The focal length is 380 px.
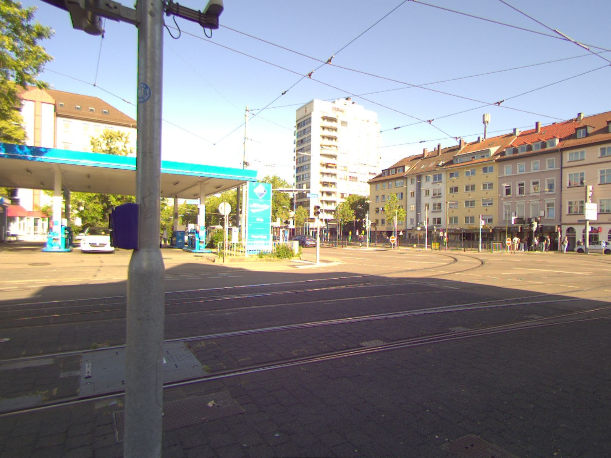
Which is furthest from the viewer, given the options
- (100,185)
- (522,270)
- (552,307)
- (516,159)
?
(516,159)

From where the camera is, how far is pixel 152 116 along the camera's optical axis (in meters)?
1.75

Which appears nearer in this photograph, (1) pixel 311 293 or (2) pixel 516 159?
(1) pixel 311 293

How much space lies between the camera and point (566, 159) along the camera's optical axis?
53.8m

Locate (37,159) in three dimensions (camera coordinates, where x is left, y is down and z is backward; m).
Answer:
(13.75, -3.43, -19.47)

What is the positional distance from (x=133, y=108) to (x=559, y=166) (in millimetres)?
65494

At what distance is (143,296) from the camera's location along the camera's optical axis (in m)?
7.72

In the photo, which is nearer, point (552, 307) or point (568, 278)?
point (552, 307)

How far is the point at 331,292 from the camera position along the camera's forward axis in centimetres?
863

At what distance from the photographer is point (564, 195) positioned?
176 feet

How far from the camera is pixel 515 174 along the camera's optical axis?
60.2 m

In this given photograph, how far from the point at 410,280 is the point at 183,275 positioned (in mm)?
7265

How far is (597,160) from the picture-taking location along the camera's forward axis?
165 ft

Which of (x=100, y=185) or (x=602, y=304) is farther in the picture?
(x=100, y=185)

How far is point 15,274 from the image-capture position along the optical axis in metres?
12.3

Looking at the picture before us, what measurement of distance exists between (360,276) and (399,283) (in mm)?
1620

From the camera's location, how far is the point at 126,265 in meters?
14.9

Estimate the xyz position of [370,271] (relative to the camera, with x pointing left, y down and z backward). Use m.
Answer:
(-2.34, 1.47, -13.56)

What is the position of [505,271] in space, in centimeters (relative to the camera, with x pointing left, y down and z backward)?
(-740, 153, -1381)

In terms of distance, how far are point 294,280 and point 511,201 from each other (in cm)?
6076

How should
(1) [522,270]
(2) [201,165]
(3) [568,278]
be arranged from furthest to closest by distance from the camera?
(2) [201,165], (1) [522,270], (3) [568,278]

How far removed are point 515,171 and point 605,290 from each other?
190 feet

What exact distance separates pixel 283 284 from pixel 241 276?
2.21 metres
